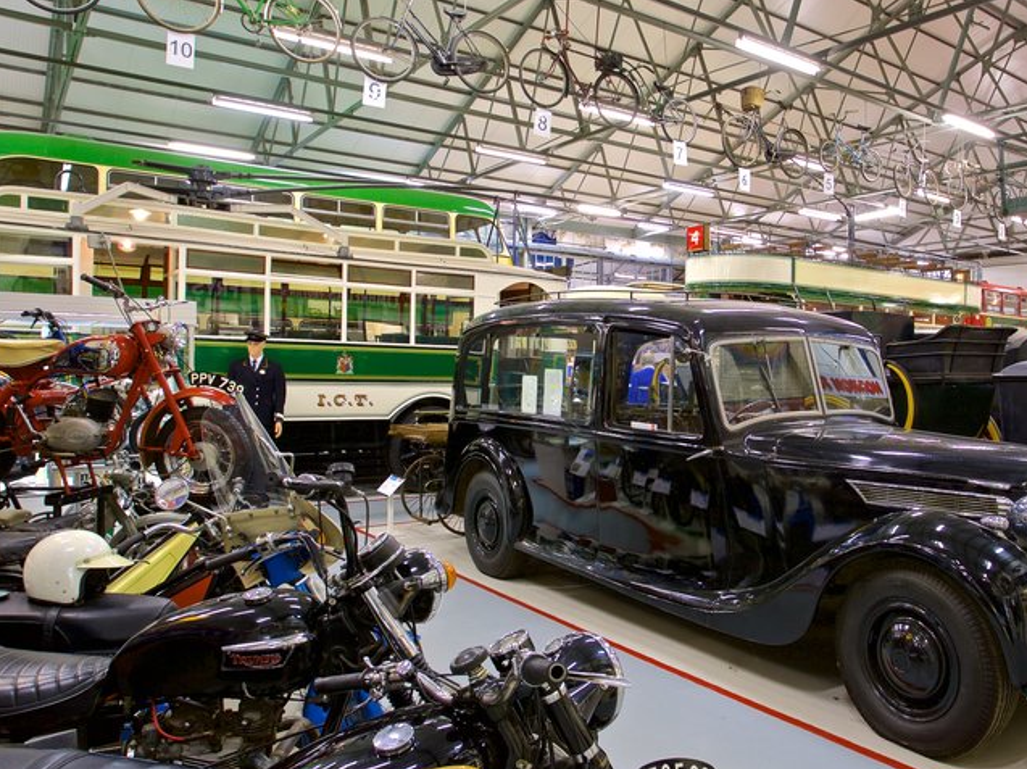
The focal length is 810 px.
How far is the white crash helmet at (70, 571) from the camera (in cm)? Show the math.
Opposite edges: (22, 563), (133, 563)
Real span: about 30.9 cm
Span in pixels = 133 - 22 = 111 px
Distance = focal length * real span / span in pixels = 810 * 30.9 / 111 = 225.5 cm
